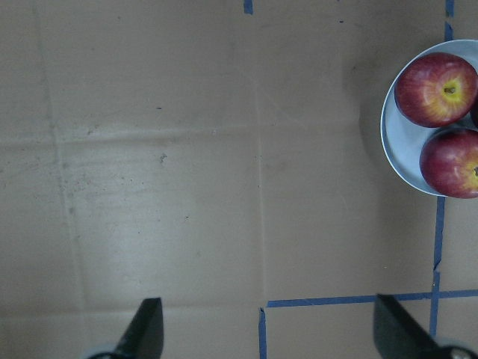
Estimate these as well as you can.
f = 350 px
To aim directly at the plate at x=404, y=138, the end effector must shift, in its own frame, up.
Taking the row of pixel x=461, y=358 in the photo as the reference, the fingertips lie above it.
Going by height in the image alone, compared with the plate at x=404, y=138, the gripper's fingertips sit lower.
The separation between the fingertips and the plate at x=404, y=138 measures 13.6 in.
